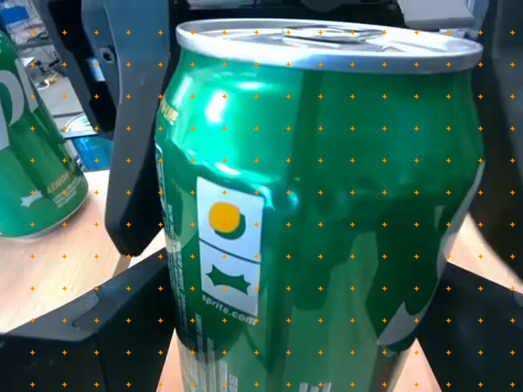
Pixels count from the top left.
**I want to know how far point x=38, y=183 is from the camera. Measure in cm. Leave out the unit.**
19.8

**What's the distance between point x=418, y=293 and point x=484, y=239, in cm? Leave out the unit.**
2.6

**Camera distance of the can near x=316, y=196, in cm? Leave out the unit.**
5.3

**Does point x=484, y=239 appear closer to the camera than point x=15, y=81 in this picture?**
Yes.

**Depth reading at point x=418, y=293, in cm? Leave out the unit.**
6.7

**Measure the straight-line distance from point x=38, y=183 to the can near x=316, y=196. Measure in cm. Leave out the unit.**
19.8

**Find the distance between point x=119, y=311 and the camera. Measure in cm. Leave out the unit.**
6.5

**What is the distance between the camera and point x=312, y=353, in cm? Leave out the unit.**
6.6

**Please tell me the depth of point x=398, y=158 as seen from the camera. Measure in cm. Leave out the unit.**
5.3

